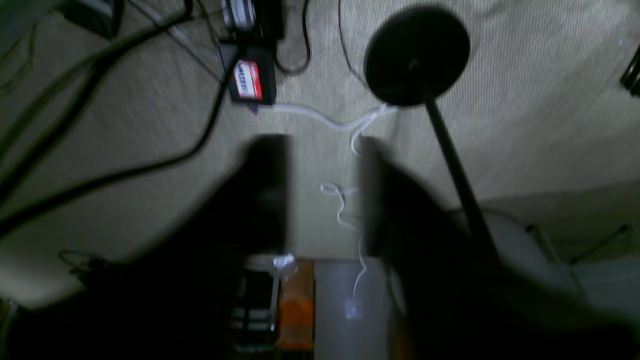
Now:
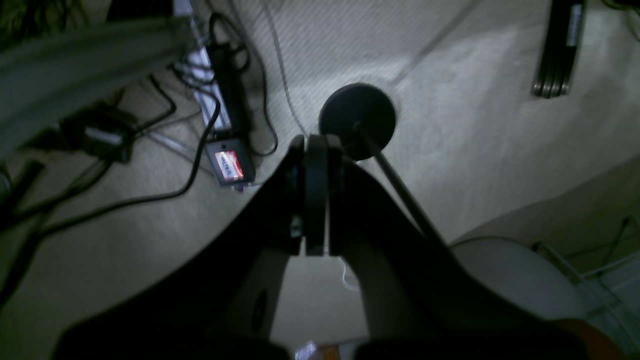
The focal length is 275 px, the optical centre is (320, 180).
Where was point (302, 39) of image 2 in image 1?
out of view
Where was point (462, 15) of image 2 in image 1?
out of view
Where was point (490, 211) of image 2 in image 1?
[508, 188]
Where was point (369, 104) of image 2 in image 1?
[440, 40]
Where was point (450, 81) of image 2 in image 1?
[551, 36]
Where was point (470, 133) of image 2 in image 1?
[536, 106]
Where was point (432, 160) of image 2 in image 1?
[478, 125]
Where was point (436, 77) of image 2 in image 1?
[537, 26]
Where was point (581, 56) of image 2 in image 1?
out of view
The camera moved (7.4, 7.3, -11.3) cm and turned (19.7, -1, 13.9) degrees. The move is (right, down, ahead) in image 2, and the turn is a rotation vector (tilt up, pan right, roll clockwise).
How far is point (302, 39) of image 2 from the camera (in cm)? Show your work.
Same point in image 1: out of view, so can't triangulate
Depth ≈ 68.0 cm
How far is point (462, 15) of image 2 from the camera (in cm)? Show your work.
Same point in image 1: out of view, so can't triangulate
Depth ≈ 68.7 cm
